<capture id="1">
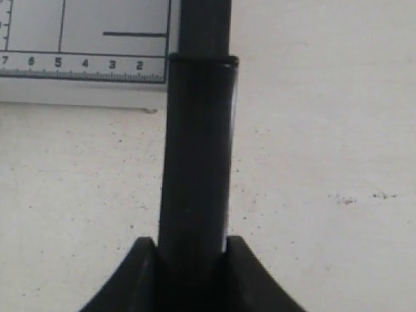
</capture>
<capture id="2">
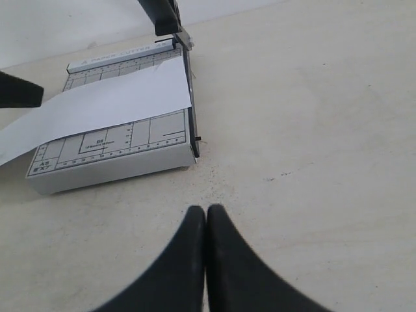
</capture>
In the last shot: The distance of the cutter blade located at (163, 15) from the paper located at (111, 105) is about 5.1 inches.
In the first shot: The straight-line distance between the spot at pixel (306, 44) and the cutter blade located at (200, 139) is 4.2 inches.
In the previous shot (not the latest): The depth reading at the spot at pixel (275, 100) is 7.3 inches.
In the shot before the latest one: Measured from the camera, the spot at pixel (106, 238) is 7.2 inches away.
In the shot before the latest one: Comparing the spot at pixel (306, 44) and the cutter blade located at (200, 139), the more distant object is the spot at pixel (306, 44).
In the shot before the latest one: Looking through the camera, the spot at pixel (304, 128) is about 7.3 inches away.
